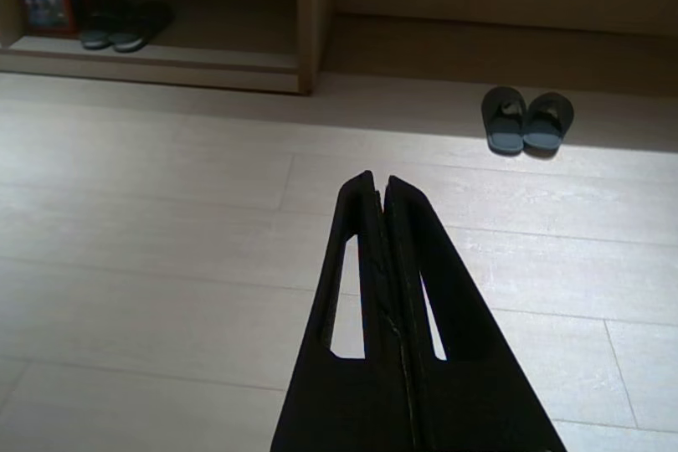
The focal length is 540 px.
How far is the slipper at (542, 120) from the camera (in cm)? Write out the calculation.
Real size ~ 10.7 cm
Edge pixels: (526, 112), (566, 132)
Size in pixels = sqrt((566 - 526)**2 + (132 - 112)**2) = 45 px
Distance from the camera = focal length * real size / size in pixels = 540 * 10.7 / 45 = 128.4 cm
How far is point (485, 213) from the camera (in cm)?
110.1
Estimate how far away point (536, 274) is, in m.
0.986
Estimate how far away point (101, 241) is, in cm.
101.2
